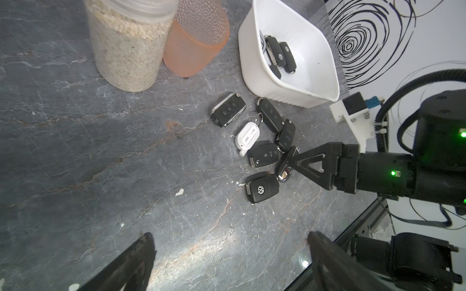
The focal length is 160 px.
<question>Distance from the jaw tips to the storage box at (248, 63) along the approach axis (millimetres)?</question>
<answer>About 233 millimetres.</answer>
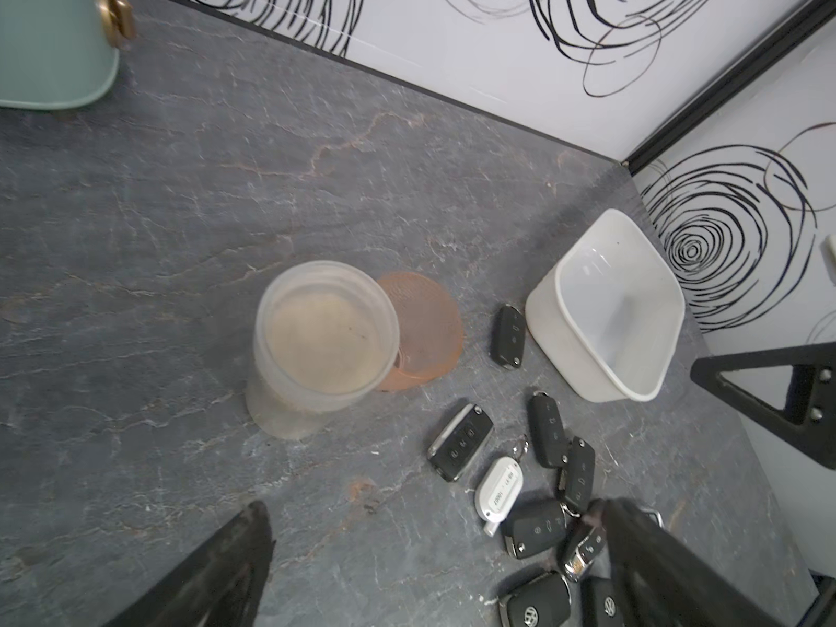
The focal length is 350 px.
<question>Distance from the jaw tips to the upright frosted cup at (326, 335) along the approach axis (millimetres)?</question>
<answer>About 76 millimetres.</answer>
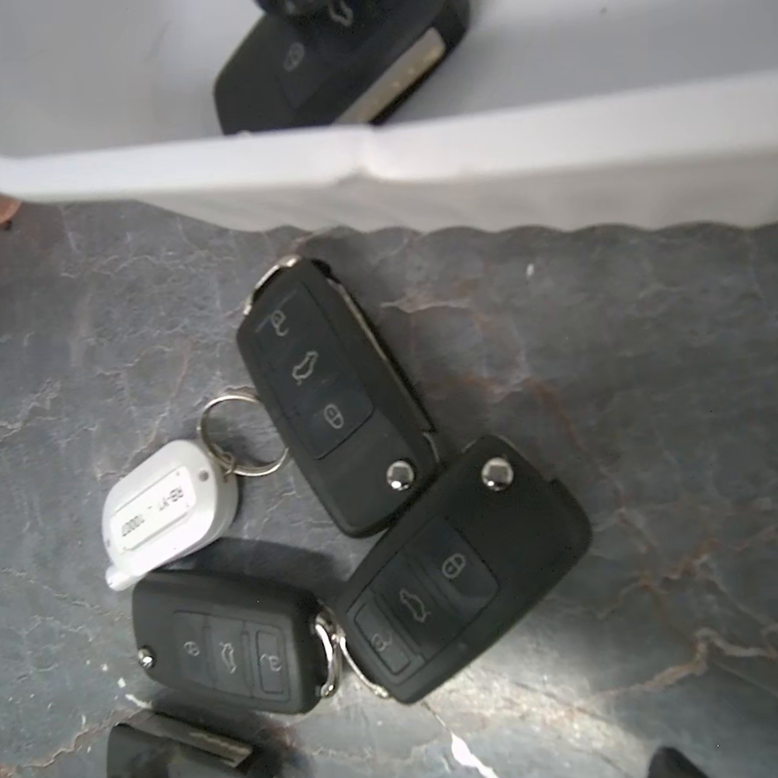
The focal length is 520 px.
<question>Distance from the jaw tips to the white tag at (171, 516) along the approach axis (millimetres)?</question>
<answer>About 69 millimetres.</answer>
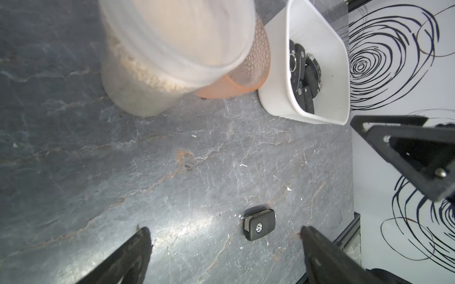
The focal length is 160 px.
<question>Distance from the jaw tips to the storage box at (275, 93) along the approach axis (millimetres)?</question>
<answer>About 169 millimetres.</answer>
